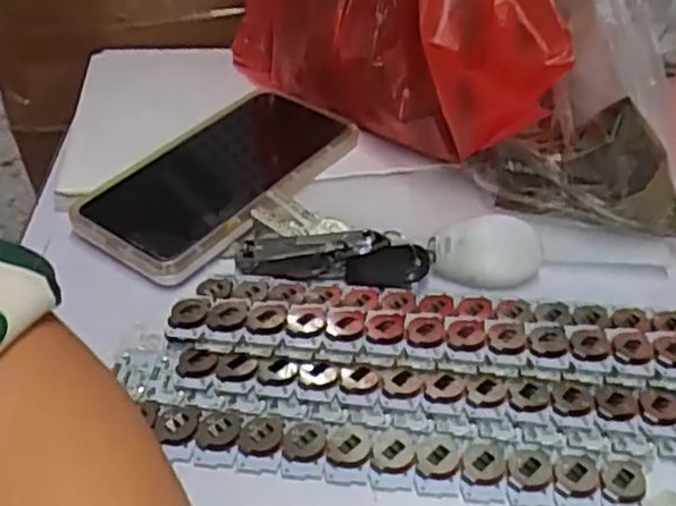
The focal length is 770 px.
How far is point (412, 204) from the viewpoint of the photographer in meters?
0.45

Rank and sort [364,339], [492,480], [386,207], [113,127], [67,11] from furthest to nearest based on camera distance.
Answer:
1. [113,127]
2. [67,11]
3. [386,207]
4. [364,339]
5. [492,480]

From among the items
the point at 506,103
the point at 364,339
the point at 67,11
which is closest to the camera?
the point at 364,339

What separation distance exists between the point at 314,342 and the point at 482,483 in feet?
0.31

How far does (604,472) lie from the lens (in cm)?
30.8

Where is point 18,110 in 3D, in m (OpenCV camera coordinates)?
(-0.275, -0.123, 0.664)

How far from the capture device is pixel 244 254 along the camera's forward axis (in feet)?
1.32

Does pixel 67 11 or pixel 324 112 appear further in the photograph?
pixel 67 11

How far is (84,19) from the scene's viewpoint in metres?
0.59

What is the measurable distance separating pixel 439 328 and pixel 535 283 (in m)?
0.08

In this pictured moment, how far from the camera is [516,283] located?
1.286 feet

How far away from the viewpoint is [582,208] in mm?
399

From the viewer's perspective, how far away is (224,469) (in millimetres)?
311

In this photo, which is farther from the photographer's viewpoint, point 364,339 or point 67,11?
point 67,11

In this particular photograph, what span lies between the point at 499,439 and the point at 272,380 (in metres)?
0.10

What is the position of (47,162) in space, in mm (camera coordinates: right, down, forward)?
(-261, -81, 692)

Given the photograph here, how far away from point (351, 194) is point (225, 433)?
0.605 feet

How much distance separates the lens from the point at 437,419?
12.74 inches

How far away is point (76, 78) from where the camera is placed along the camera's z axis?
2.033 feet

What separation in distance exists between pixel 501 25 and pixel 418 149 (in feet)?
0.31

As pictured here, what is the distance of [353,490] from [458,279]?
0.13 metres

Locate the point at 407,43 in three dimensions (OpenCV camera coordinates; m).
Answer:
(0.038, -0.115, 0.426)

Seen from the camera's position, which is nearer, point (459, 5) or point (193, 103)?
point (459, 5)
